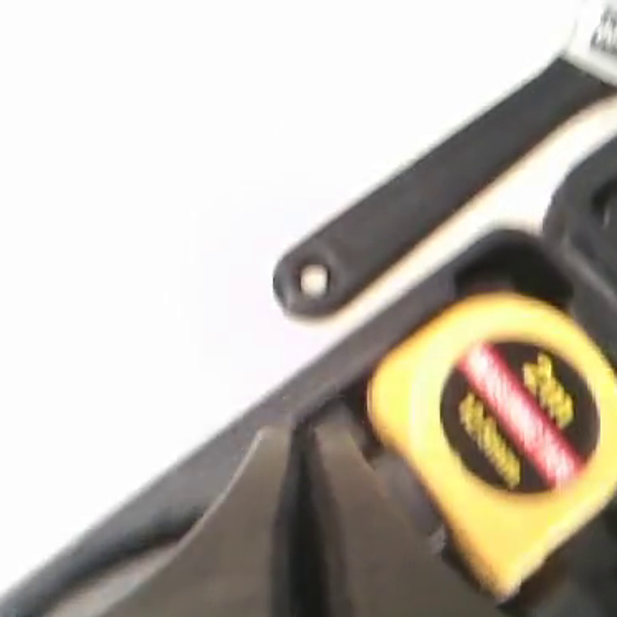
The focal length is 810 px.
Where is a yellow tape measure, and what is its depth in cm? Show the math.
Pixel: (503, 416)
Opposite edges: (427, 487), (609, 363)
Size in pixels = √((609 - 427)² + (487 - 363)²) = 220 px
True size ≈ 6.1 cm
Depth = focal length · true size / size in pixels = 810 · 6.1 / 220 = 22.5 cm
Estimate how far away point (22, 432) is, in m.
0.225
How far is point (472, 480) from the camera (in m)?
0.211
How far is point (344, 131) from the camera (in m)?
0.270
